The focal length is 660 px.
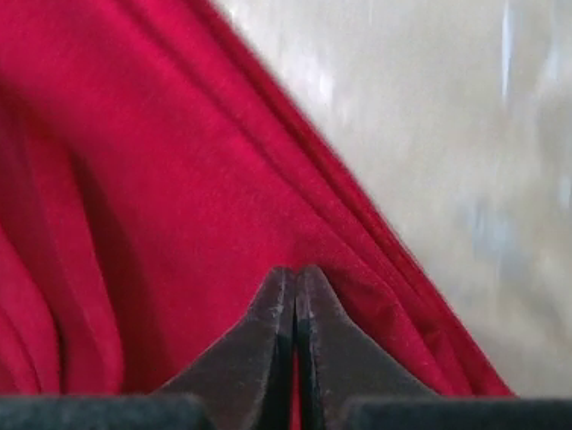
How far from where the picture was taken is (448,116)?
0.14 meters

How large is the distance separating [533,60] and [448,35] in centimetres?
1.8

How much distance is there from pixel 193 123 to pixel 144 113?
14mm

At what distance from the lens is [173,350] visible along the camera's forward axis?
167 millimetres

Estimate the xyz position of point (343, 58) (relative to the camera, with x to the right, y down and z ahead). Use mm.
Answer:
(13, -35, 148)

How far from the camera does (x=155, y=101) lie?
0.16m

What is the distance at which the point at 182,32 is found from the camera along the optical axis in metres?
0.16

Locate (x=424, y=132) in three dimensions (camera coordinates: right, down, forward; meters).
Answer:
(0.030, -0.018, 0.144)

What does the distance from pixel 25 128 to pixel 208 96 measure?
53 mm

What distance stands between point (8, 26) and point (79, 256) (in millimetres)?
62

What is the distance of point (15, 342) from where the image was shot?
17.9cm

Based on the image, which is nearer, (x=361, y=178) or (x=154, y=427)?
(x=154, y=427)

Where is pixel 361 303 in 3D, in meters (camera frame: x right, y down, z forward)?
(0.017, 0.020, 0.148)

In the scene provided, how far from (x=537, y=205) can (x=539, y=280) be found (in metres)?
0.02

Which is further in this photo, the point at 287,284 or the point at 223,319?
the point at 223,319

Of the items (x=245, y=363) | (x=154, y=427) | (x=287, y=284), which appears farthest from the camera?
(x=287, y=284)

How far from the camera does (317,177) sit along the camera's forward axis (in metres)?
0.15

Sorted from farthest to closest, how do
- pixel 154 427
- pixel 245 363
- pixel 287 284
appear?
1. pixel 287 284
2. pixel 245 363
3. pixel 154 427

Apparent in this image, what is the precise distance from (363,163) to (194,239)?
4.5 cm

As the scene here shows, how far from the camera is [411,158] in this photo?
0.14m

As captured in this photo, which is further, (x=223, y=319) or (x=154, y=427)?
(x=223, y=319)

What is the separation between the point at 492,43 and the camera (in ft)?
0.45

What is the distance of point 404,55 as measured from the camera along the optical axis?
0.472 feet
